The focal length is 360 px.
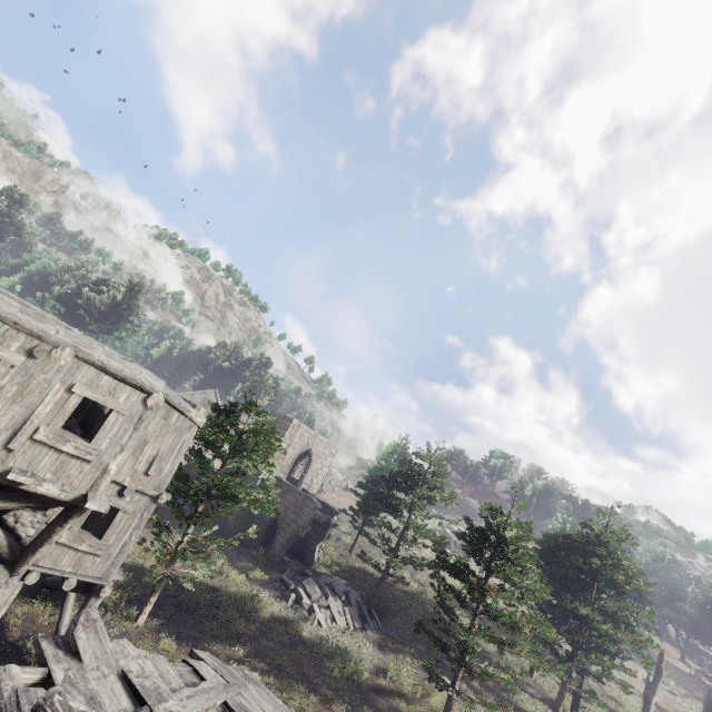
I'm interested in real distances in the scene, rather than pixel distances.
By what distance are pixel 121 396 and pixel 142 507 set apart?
4616 mm

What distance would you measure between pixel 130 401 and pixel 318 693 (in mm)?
12961

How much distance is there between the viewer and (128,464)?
11.1 meters

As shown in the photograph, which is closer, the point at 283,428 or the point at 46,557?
the point at 46,557

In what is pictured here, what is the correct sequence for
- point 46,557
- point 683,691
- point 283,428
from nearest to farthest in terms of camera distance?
point 46,557, point 283,428, point 683,691

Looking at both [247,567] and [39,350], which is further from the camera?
[247,567]

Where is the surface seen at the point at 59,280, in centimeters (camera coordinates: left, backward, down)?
(4286, -5147, -1086)

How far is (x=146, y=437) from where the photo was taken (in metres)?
11.4

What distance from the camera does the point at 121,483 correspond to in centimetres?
1091

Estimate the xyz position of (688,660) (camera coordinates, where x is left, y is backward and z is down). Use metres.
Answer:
(-50.02, -53.62, 45.83)

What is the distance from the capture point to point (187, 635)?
1413 cm

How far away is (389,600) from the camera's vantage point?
24.9 meters

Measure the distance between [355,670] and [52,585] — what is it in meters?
12.3

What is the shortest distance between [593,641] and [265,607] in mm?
18652

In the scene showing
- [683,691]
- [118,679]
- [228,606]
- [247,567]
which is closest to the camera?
[118,679]

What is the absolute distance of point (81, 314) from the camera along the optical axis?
42344 millimetres

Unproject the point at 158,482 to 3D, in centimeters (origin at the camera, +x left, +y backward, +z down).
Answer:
(649, -1170, 415)

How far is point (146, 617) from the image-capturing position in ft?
47.7

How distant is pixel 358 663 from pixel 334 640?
8.19ft

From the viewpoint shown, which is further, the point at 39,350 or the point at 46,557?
the point at 46,557

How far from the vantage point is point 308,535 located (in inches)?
1070

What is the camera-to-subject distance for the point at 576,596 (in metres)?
22.9

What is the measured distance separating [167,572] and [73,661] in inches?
392
